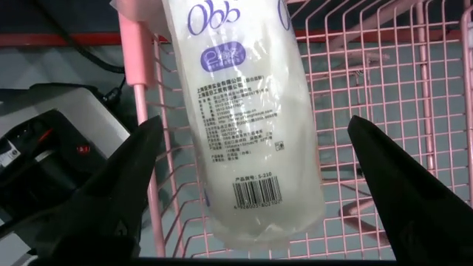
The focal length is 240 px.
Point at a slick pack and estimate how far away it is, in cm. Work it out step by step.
Pixel: (251, 170)
Endpoints: (191, 128), (310, 102)
Size in pixels = sqrt((310 - 191)**2 + (128 - 102)**2) = 122 px
Real size ~ 7.8 cm
Depth = focal length * real size / size in pixels = 240 * 7.8 / 122 = 15.3 cm
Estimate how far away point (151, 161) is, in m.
0.12
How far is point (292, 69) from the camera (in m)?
0.15
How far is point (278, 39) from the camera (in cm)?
14.4
